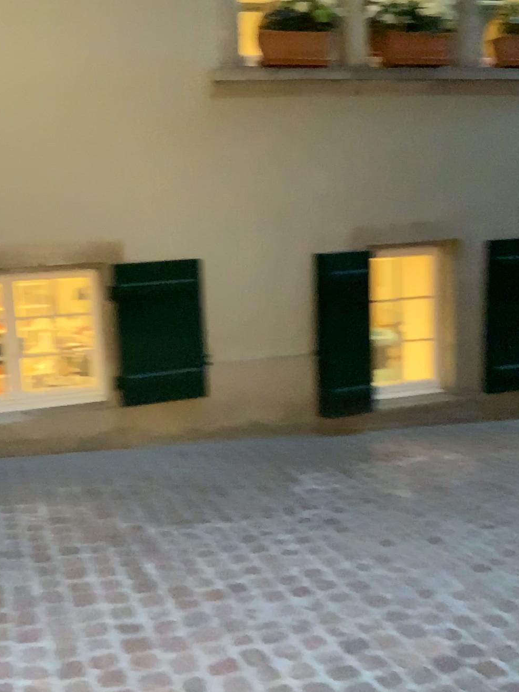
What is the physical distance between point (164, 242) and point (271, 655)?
285 cm

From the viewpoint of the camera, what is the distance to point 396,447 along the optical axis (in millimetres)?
4967

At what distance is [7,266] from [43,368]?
693 millimetres

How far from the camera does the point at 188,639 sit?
2.67 meters

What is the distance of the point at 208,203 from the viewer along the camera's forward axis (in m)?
4.95

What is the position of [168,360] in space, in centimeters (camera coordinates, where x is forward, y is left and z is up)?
(492, 53, -9)

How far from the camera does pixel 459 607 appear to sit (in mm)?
2918

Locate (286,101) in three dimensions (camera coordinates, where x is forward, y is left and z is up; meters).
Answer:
(5.01, -0.16, 1.46)

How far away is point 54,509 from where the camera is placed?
3.78m

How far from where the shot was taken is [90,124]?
464cm

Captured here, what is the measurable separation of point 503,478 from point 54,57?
3266 millimetres

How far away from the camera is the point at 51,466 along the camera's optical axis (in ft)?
14.5

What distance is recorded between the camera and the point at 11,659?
8.32ft

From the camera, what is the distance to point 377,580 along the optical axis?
10.2ft

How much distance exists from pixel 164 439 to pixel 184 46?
225cm

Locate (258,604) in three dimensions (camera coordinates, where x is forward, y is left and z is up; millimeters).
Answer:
(2916, 1, -898)
